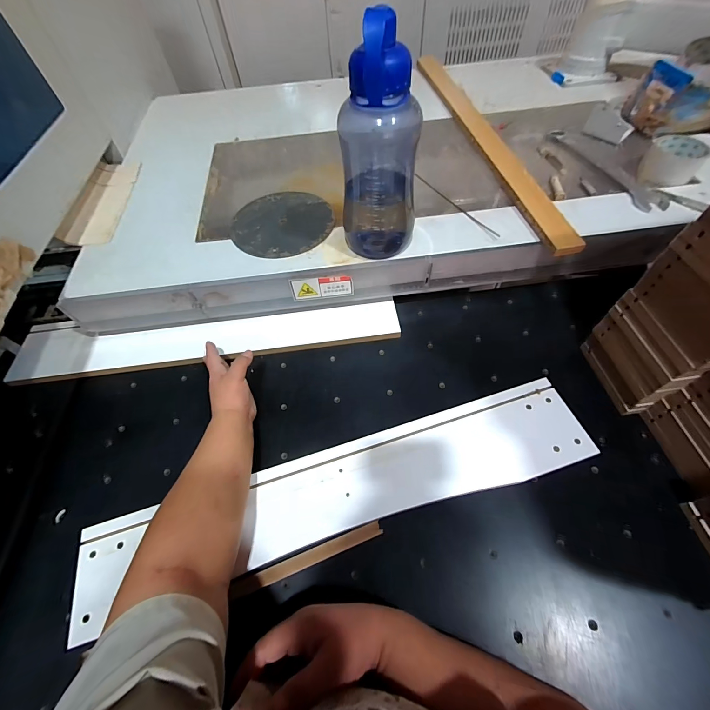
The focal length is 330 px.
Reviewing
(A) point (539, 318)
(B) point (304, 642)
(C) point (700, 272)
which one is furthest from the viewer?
(A) point (539, 318)

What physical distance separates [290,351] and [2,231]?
41.4cm

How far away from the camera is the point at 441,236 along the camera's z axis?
0.534 meters

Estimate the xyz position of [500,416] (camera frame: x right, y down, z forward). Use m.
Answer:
(0.207, 0.087, 0.467)

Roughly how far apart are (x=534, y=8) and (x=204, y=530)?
252.4 cm

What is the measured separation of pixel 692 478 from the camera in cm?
41.5

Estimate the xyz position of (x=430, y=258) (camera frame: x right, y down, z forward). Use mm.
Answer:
(119, -152, 518)

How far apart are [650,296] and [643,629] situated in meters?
0.370

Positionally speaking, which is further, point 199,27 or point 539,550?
point 199,27

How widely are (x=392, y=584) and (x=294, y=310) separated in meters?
0.426

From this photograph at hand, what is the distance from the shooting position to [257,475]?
17.45 inches

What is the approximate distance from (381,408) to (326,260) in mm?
247

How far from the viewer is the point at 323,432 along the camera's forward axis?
48.4 centimetres

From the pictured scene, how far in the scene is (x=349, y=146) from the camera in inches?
15.82

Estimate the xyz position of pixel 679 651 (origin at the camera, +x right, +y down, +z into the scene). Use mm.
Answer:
(339, 309, 342)

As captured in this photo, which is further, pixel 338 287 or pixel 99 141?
pixel 99 141

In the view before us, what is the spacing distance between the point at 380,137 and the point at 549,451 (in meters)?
0.451

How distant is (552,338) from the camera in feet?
1.812

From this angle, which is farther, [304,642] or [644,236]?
[644,236]

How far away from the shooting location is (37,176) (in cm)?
51.2

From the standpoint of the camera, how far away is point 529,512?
414 millimetres

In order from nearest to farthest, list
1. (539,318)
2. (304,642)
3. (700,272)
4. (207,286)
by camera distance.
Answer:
(304,642) < (700,272) < (207,286) < (539,318)

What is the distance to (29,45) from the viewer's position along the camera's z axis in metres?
0.520
